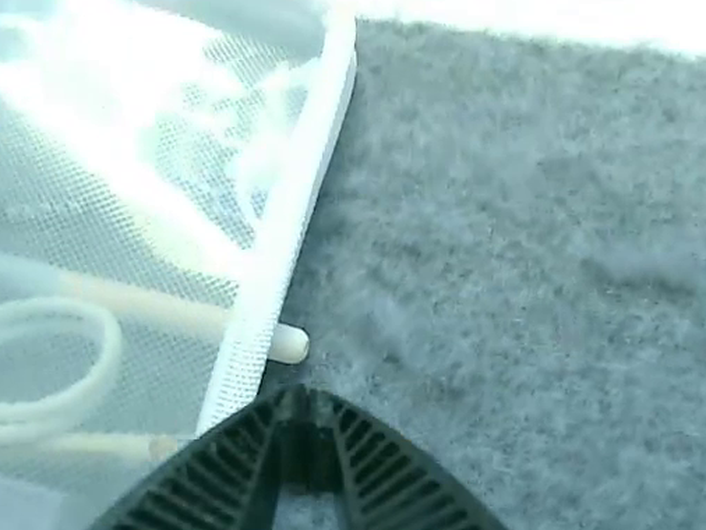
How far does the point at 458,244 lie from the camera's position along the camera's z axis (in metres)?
0.208

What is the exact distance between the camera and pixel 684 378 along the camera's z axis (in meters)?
0.187

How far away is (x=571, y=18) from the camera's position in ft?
0.805

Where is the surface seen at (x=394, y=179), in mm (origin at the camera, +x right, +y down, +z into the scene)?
(14, -30, 219)

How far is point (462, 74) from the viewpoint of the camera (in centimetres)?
23.7

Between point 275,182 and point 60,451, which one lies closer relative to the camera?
point 60,451

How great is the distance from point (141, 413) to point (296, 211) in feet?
0.254

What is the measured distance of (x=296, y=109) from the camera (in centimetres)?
23.1

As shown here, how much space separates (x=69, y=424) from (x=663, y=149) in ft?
0.702

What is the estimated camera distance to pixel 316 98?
0.705ft

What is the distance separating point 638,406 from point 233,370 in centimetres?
11.8

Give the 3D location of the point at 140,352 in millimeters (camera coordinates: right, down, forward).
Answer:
(-67, 27, 197)

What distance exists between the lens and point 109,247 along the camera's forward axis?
21.1cm

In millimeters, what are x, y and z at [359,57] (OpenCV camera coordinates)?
(2, -79, 242)

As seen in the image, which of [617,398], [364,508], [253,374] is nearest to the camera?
[364,508]

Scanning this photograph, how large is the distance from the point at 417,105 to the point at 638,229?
0.087 m

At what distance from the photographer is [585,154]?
0.723ft

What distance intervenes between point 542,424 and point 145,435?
117mm

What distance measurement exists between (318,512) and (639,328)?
0.112 metres

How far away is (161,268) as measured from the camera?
207mm

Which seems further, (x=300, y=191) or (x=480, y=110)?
(x=480, y=110)

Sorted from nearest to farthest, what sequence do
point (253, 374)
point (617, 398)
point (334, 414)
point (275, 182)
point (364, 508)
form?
point (364, 508) → point (334, 414) → point (253, 374) → point (617, 398) → point (275, 182)
